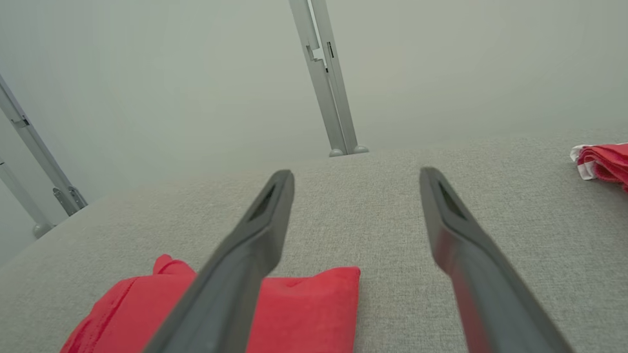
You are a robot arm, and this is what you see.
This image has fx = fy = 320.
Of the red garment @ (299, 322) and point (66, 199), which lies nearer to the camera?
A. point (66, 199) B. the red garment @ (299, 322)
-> B.
